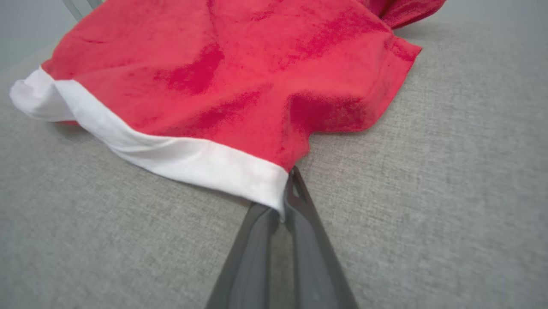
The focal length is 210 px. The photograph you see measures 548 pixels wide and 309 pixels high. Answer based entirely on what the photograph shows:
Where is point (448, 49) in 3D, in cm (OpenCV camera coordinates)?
(13.3, -7.8, 15.3)

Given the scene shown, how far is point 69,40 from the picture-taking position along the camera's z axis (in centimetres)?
15.4

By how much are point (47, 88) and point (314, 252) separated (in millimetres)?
180

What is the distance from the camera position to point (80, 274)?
0.312 feet

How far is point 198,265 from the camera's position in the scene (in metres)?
0.088

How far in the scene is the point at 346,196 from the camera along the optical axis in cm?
9.5

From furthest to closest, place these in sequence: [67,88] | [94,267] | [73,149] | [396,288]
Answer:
[73,149] > [67,88] > [94,267] > [396,288]

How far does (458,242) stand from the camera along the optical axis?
77mm

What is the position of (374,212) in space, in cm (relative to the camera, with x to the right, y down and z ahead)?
(4.3, 2.5, 8.9)

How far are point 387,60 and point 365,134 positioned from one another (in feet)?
0.184

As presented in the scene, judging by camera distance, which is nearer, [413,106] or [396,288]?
[396,288]

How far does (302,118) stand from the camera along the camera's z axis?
0.102 meters

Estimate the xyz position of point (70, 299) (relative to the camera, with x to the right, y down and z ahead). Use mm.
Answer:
(-92, 67, 89)

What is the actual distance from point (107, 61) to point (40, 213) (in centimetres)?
11.1

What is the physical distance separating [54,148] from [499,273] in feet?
0.866

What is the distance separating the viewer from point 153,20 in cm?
15.4

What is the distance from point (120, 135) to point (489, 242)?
169 mm

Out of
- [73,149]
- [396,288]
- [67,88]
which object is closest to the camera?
[396,288]

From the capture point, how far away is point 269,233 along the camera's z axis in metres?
0.069

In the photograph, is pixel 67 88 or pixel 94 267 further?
pixel 67 88

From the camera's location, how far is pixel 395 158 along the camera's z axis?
10.2 centimetres

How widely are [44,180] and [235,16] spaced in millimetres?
174

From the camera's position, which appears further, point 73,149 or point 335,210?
point 73,149
